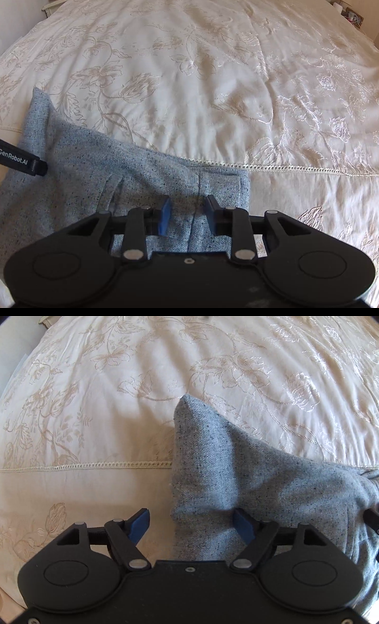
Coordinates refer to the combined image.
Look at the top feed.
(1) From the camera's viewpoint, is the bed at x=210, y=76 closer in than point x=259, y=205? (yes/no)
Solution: no
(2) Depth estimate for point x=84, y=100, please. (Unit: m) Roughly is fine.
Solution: That's 0.26 metres.
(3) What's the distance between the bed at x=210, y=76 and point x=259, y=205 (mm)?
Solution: That's roughly 207 millimetres.
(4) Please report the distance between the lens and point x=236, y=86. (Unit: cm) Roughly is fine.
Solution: 28 centimetres from the camera.
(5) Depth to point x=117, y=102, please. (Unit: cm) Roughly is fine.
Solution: It's about 26 centimetres away.
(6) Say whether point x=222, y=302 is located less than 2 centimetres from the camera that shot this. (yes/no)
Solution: no
